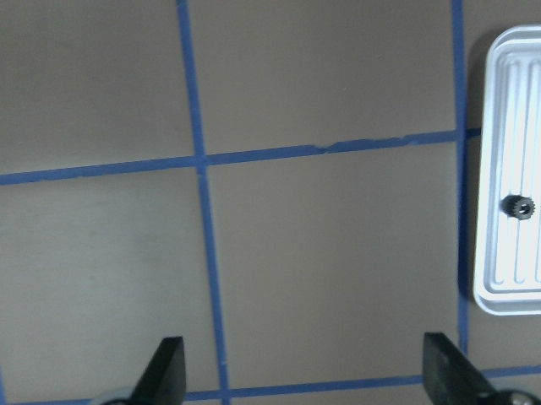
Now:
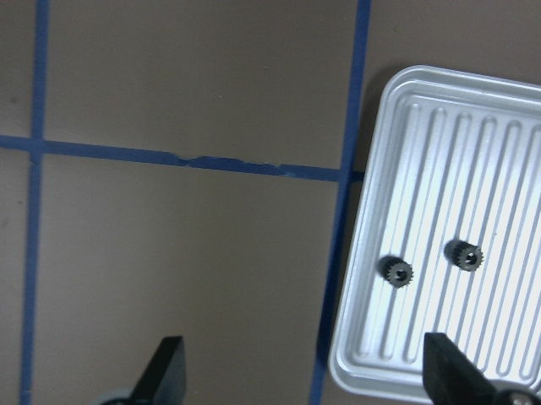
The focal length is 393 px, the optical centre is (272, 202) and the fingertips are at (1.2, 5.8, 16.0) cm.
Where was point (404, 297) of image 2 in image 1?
[529, 227]
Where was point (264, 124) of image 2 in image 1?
[385, 104]
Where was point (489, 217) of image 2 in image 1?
out of view
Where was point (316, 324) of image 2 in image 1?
[454, 265]
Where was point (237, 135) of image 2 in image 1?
[363, 118]
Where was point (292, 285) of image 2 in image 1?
[429, 237]
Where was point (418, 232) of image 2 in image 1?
[532, 169]
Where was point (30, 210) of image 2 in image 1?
[204, 214]
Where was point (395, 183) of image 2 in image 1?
[505, 132]
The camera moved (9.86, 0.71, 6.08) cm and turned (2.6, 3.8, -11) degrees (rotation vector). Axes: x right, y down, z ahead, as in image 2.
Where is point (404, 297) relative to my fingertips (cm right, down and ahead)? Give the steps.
Same point in image 1: (529, 227)
Lens distortion: small
With the camera's turn undone = (529, 227) rotated by (-2.6, -3.8, 11) degrees = (484, 288)
Disparity in x = 484 - 404 = 80 px
Pixels from centre = 484 - 272 = 212 px
Depth = (focal length * move right - pixels from centre * move ahead) / disparity = (393 * 9.86 - 212 * 6.08) / 80 = (3874.98 - 1288.96) / 80 = 2586.02 / 80 = 32.3 cm
Right of the camera = (x - centre x) * depth / focal length = (404 - 272) * 32.3 / 393 = 10.8 cm
Down from the camera = (y - centre y) * depth / focal length = (297 - 202) * 32.3 / 393 = 7.8 cm
Offset = (right, down, depth) - fingertips = (10.8, 7.8, 32.3) - (1.2, 5.8, 16.0) = (9.6, 2.0, 16.3) cm
Would the fingertips close on that exact spot? no
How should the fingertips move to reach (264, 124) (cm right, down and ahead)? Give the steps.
Same point in image 1: (385, 104)
Lens distortion: small
With the camera's turn undone = (385, 104) rotated by (-2.6, -3.8, 11) degrees = (371, 144)
Disparity in x = 371 - 264 = 107 px
Pixels from centre = 371 - 272 = 99 px
Depth = (focal length * move right - pixels from centre * move ahead) / disparity = (393 * 9.86 - 99 * 6.08) / 107 = (3874.98 - 601.92) / 107 = 3273.06 / 107 = 30.6 cm
Right of the camera = (x - centre x) * depth / focal length = (264 - 272) * 30.6 / 393 = -0.6 cm
Down from the camera = (y - centre y) * depth / focal length = (124 - 202) * 30.6 / 393 = -6.1 cm
Offset = (right, down, depth) - fingertips = (-0.6, -6.1, 30.6) - (1.2, 5.8, 16.0) = (-1.8, -11.9, 14.6) cm
Would the fingertips close on that exact spot? no
